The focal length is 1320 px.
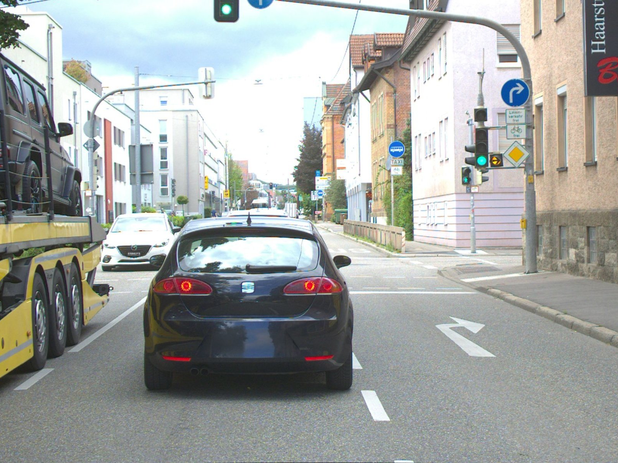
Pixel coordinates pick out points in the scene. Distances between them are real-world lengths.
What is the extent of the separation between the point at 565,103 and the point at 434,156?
954 inches

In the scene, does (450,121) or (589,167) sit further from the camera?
(450,121)

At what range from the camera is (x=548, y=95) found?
29.0 meters

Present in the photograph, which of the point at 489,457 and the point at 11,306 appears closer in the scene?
the point at 489,457

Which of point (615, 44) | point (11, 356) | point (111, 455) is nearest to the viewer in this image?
point (111, 455)

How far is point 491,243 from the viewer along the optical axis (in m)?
42.7

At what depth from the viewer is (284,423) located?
9.74m

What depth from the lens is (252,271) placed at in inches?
406

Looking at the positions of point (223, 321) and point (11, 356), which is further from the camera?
point (11, 356)

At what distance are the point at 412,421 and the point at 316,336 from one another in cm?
103

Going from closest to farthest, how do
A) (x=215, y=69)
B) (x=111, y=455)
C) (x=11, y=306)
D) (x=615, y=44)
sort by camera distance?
1. (x=111, y=455)
2. (x=11, y=306)
3. (x=615, y=44)
4. (x=215, y=69)

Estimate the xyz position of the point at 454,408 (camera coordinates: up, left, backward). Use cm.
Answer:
(-138, -114, -1037)

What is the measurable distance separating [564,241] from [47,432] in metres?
19.4

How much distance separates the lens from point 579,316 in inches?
690

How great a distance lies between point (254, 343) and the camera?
1005cm

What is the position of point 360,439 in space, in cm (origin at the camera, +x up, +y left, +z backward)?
(-138, -35, -885)

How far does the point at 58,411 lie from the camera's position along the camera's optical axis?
10172 millimetres

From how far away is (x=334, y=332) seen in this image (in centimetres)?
1022

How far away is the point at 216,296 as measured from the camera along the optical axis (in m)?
10.2

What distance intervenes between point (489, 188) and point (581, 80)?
15.8 meters

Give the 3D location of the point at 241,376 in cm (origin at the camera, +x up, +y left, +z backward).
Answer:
(-112, 52, -1029)

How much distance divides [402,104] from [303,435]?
2329 inches

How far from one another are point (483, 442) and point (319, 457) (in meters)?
1.20
